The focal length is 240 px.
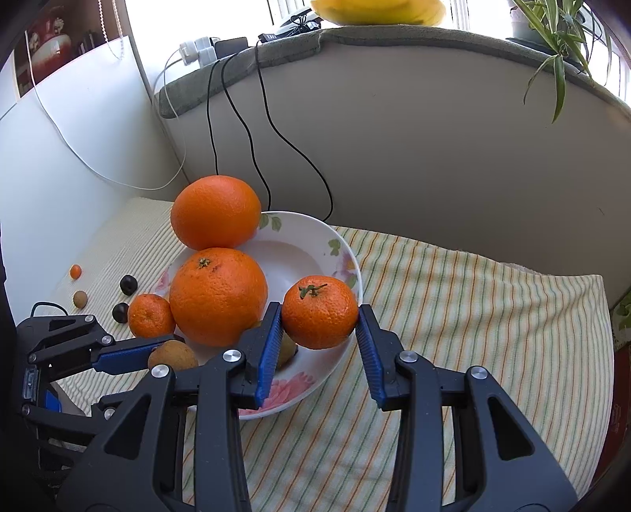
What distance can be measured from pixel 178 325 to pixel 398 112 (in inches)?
12.61

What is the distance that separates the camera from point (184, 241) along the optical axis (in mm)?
180

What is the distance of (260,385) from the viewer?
6.8cm

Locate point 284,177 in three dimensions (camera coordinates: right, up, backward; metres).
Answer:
(-0.056, 0.127, -0.412)

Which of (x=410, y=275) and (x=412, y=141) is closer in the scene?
(x=410, y=275)

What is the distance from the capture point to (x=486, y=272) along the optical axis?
164 millimetres

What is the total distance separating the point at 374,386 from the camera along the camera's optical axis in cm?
7.2

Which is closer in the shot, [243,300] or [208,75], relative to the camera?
[243,300]

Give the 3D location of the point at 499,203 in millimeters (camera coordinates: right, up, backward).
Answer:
(263, 66, -273)

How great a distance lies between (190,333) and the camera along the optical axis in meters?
0.14

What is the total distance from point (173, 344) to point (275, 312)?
5.6 centimetres

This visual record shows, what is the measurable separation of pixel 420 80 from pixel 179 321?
335mm

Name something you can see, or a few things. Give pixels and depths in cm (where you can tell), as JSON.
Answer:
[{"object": "stemmed mandarin", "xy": [318, 311], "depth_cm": 10.0}, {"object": "floral white plate", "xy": [299, 245], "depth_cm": 20.2}, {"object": "tiny orange fruit", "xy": [75, 272]}, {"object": "brown longan", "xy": [171, 354], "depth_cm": 9.1}, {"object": "cloth", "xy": [472, 314], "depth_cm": 14.5}]

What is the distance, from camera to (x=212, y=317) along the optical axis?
132 mm

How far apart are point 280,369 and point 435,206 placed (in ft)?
1.02

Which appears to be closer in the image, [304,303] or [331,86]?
[304,303]

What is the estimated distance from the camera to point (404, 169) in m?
0.31

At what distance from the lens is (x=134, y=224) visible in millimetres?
339
